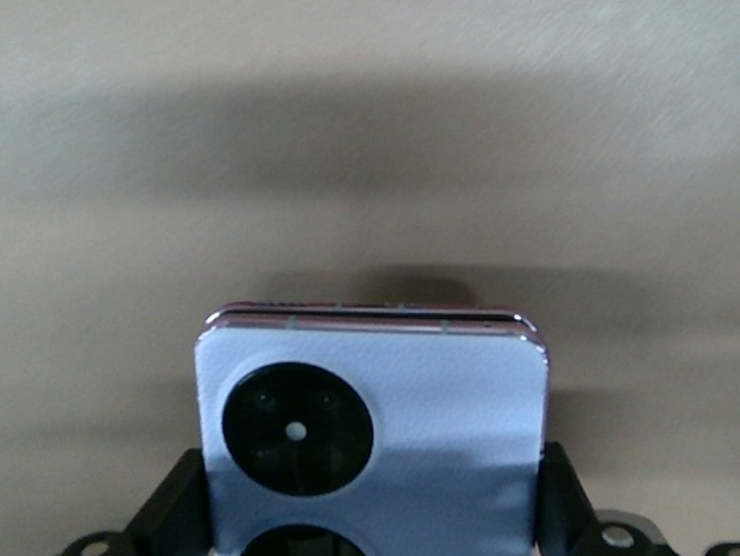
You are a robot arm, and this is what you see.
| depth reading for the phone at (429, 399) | 12.5 cm |
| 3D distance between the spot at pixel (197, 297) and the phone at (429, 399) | 8.3 cm |
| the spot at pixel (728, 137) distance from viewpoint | 14.1 cm |
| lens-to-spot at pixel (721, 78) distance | 13.8 cm |
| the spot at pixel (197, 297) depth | 17.9 cm |
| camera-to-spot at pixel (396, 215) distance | 16.2 cm |
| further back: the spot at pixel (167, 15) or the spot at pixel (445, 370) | the spot at pixel (167, 15) |
